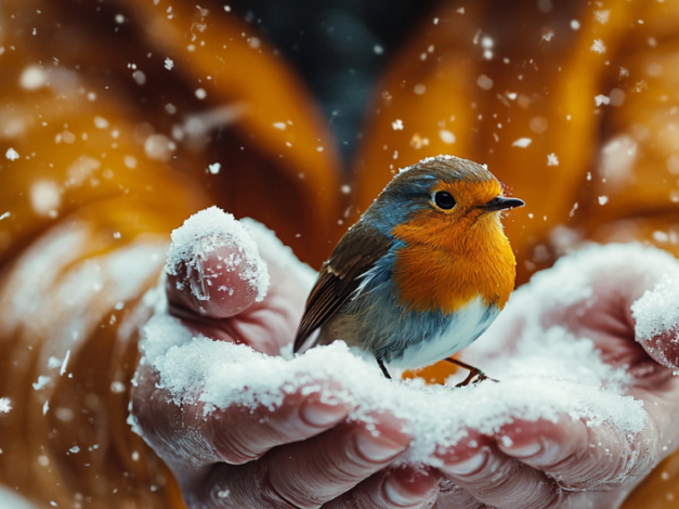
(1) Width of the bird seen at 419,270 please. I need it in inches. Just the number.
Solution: 2.4
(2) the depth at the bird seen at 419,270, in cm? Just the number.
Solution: 28.4
